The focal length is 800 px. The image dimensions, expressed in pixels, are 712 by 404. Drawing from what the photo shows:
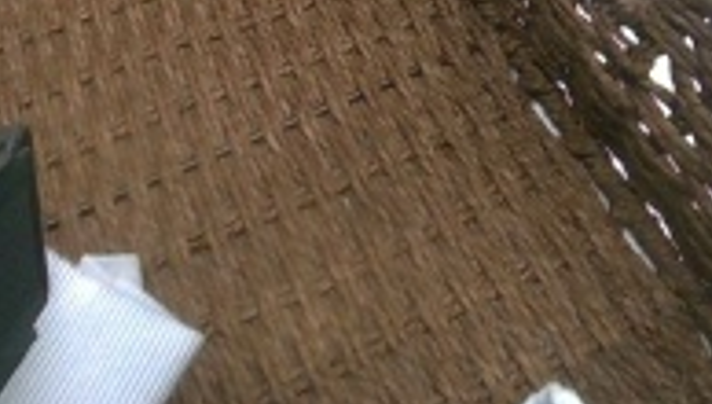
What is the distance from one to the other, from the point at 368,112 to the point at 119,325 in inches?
4.96

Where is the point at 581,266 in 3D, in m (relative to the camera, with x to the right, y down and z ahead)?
(0.068, 0.019, 0.250)

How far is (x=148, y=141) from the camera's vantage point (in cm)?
25.7

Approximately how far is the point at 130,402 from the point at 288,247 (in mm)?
87

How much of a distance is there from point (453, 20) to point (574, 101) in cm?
5.3

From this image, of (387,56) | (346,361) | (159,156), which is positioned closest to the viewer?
(346,361)

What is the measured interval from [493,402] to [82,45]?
17.8 centimetres

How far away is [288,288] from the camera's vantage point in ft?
0.789

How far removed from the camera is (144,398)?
0.555 ft

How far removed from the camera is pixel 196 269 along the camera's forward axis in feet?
0.790

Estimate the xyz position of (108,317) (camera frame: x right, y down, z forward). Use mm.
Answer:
(-52, 24, 169)

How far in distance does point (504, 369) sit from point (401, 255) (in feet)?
0.144

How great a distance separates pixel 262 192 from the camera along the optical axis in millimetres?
253

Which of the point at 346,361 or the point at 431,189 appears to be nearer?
the point at 346,361

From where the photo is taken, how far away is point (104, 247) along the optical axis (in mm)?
241

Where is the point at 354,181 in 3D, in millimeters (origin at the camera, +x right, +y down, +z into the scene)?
(-1, -7, 256)

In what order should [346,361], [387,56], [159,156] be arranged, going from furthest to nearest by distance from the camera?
[387,56], [159,156], [346,361]

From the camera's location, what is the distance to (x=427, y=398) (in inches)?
9.11

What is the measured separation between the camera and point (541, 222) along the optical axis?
0.837ft

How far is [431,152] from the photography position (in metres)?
0.263

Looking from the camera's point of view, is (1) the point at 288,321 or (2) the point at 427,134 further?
(2) the point at 427,134

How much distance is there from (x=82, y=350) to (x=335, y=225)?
0.102m

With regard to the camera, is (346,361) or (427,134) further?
(427,134)
